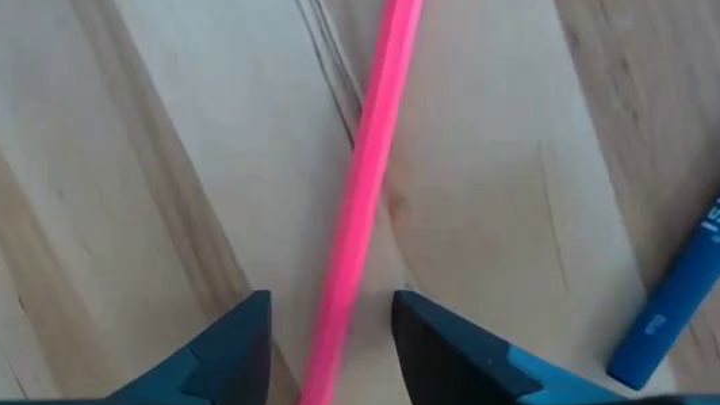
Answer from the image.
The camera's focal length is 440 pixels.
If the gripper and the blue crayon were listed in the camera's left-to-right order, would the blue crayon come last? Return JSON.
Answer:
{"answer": "yes"}
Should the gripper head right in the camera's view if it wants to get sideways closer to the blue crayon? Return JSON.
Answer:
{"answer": "yes"}
